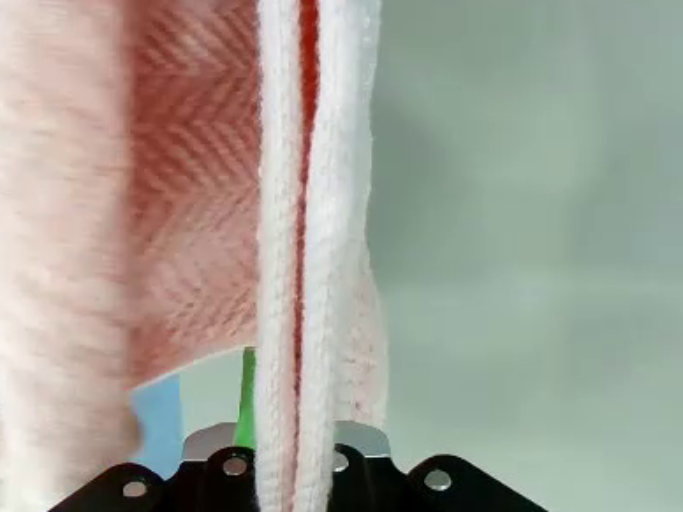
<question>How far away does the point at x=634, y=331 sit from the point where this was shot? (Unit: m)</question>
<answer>Approximately 0.471m.</answer>
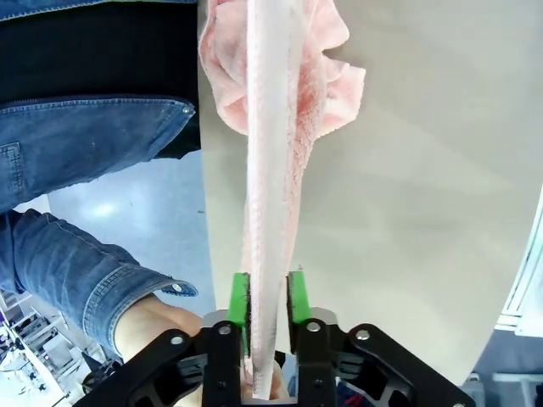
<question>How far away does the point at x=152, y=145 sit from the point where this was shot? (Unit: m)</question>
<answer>Approximately 0.474m.</answer>
